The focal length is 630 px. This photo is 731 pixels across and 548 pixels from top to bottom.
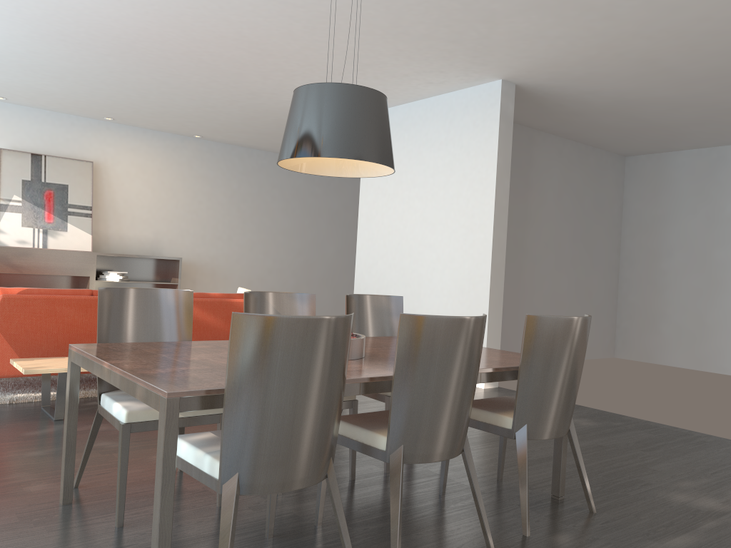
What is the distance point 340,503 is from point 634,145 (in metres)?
8.31

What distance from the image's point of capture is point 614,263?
981 centimetres

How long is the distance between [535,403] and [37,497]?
7.58 feet

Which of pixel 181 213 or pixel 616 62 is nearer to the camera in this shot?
pixel 616 62

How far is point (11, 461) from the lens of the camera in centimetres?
336

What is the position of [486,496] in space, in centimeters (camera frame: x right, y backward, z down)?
(62, -324, 117)

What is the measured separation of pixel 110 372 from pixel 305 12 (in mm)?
3636

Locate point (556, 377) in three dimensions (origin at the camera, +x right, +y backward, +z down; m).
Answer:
(0.87, -2.90, 0.50)

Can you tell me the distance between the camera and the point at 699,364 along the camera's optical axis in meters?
8.89

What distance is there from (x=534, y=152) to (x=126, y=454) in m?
7.08

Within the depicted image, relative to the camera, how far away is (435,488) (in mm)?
3321

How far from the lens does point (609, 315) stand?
32.0 feet

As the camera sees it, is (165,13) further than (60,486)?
Yes

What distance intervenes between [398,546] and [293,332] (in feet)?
3.18

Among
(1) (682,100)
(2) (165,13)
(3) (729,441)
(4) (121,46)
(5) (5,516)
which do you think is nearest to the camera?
(5) (5,516)

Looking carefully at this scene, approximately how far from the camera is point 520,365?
2888mm

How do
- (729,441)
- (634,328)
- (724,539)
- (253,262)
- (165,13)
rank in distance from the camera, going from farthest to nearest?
(253,262), (634,328), (165,13), (729,441), (724,539)

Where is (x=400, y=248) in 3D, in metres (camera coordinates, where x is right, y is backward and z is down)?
(0.41, -7.51, -0.24)

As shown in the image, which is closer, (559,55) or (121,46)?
(559,55)

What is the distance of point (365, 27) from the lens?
5.28 metres

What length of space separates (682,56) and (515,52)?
1433 millimetres

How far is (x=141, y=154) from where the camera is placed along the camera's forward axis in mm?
9883

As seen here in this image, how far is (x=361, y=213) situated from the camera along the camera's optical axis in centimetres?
813
